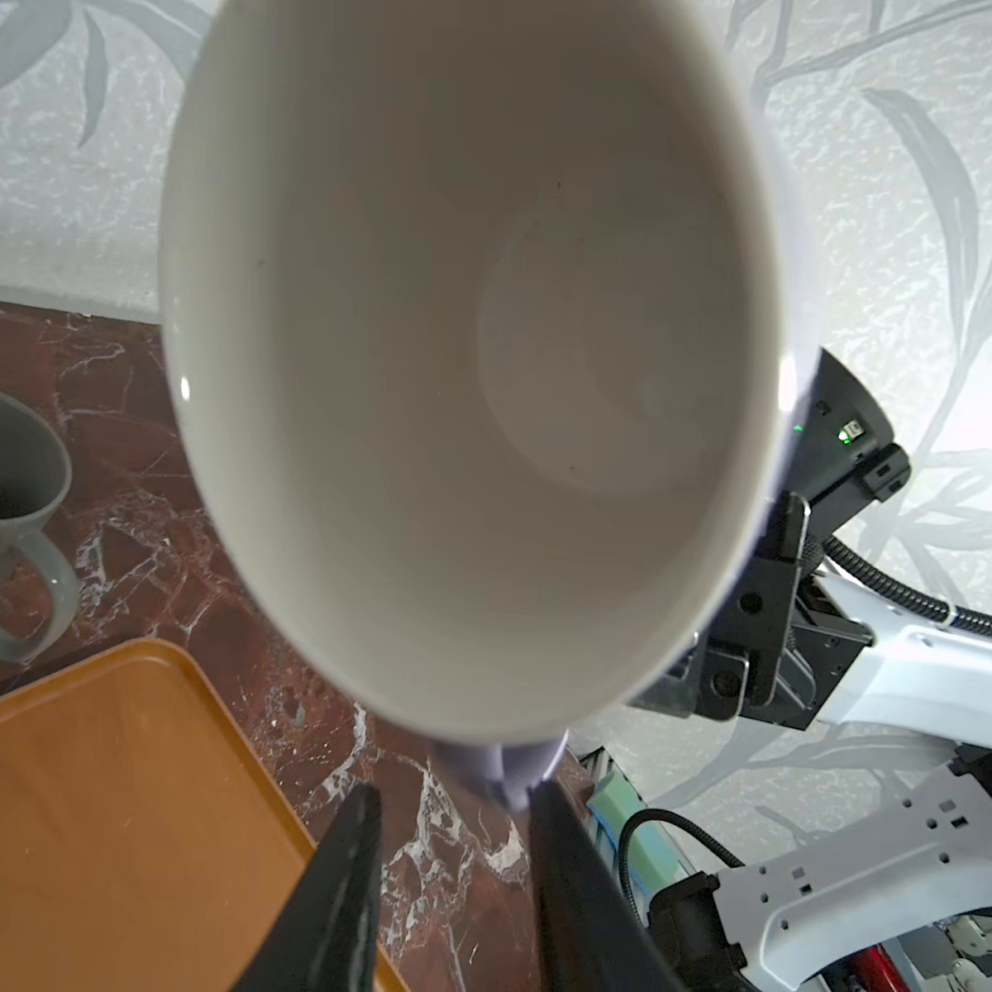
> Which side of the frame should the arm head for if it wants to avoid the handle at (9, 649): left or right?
Right
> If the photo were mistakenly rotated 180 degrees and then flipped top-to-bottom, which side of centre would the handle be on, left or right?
Right
